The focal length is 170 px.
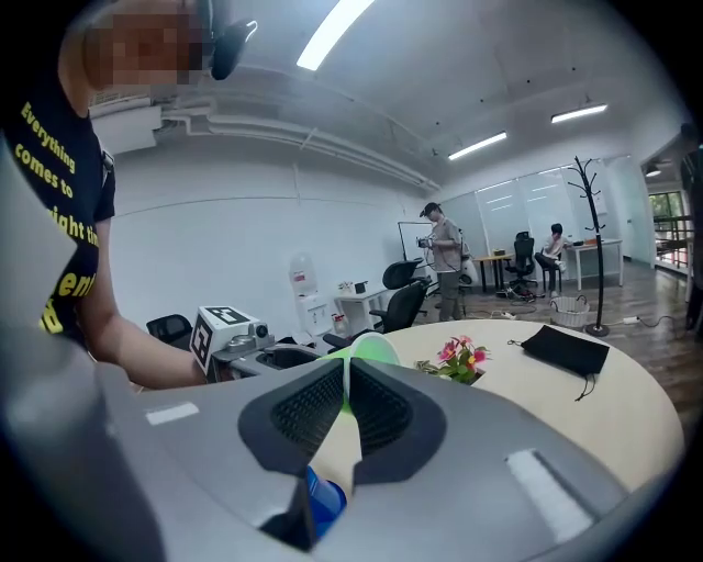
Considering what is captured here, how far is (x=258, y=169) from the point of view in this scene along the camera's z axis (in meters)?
1.740

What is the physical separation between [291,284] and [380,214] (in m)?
2.132

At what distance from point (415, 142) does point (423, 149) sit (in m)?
0.329

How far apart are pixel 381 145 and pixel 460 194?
2368mm

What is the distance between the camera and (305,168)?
2.154 meters

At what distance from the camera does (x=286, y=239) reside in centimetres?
192.7

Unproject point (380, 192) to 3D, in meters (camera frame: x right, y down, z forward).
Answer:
(0.628, -1.739, 3.126)

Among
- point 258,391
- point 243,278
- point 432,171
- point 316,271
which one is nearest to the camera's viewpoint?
point 258,391

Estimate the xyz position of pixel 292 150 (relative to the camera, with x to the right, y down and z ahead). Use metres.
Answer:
(-0.844, -1.886, 2.033)

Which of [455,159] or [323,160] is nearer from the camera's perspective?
[323,160]

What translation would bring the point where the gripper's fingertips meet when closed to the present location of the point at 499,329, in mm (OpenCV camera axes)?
(574, 144, 381)

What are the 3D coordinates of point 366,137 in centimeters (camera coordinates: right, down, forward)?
(32.0, -271.0, 262.9)

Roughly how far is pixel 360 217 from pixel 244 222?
5.866ft

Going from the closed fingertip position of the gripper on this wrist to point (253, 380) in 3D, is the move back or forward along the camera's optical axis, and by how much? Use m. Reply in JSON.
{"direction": "back", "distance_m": 0.039}

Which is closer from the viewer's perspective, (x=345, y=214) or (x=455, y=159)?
(x=345, y=214)

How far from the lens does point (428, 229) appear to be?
3.429 metres

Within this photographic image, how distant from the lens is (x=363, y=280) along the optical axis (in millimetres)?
2583

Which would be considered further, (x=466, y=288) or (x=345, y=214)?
(x=466, y=288)

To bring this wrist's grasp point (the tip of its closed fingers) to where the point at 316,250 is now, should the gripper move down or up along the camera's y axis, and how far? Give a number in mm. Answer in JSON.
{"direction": "up", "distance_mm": 415}

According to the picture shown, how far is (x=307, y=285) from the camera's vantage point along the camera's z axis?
1818 millimetres

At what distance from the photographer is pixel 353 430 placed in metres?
0.280

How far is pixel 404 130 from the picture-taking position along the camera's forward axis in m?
2.684

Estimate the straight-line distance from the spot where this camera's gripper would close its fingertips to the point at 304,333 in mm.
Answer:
1766

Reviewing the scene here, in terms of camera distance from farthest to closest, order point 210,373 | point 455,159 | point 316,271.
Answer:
point 455,159 > point 316,271 > point 210,373

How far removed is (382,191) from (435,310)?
2575mm

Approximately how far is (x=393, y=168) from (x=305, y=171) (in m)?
1.661

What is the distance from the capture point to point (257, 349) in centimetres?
19.2
